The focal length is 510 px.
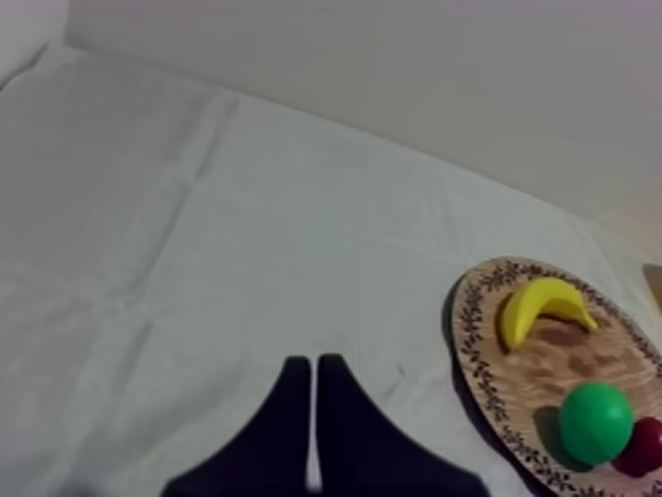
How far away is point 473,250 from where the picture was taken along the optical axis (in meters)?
0.56

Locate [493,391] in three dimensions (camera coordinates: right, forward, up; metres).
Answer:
(0.132, 0.386, -0.115)

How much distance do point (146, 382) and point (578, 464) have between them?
33.3 centimetres

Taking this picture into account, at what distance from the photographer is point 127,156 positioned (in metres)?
0.47

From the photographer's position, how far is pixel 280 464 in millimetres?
74

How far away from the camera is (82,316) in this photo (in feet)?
1.05

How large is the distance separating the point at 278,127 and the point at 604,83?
0.47 meters

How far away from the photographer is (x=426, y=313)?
1.474 ft

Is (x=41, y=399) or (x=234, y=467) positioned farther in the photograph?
(x=41, y=399)

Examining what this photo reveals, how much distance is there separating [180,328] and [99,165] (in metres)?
0.20

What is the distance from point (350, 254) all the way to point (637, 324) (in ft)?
1.30

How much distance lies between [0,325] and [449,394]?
13.18 inches

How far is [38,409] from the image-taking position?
0.26 meters

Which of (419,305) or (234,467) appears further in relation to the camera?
(419,305)

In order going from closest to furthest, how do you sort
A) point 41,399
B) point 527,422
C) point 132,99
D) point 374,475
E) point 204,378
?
point 374,475 < point 41,399 < point 204,378 < point 527,422 < point 132,99

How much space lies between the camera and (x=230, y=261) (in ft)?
1.36

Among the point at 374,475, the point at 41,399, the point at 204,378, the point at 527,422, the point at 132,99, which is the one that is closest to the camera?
the point at 374,475

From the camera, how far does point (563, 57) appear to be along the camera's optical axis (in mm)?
620

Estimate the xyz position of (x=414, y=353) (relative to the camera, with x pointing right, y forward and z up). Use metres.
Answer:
(0.068, 0.406, -0.085)

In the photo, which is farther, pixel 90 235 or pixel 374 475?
pixel 90 235

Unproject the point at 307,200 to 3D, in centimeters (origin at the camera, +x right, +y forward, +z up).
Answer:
(-2.4, 52.3, 4.9)

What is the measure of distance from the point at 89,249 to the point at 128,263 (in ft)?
0.12

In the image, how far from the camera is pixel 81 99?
520mm
